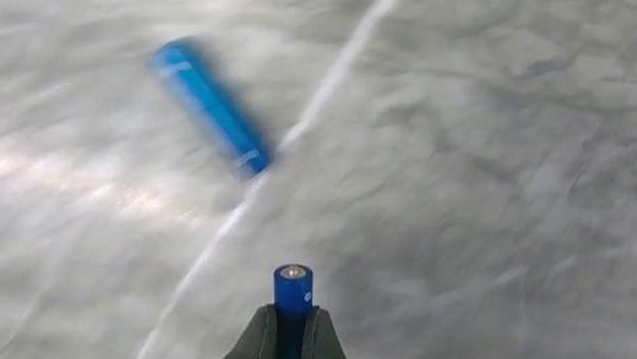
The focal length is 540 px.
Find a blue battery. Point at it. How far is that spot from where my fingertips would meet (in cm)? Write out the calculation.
Where the fingertips would meet: pixel (293, 320), depth ~ 14.9 cm
Blue battery: pixel (180, 66), depth ~ 14.9 cm
Forward = object depth - fingertip depth = 14.9 - 14.9 = 0.0 cm
Right of the fingertips ~ -3.1 cm
Down from the fingertips ~ -7.0 cm
Total distance = sqrt(forward**2 + right**2 + down**2) = sqrt(0.0**2 + (-3.1)**2 + (-7.0)**2) = 7.7 cm
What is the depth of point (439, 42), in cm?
15.0
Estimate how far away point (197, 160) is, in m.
0.165
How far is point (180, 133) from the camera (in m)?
0.163
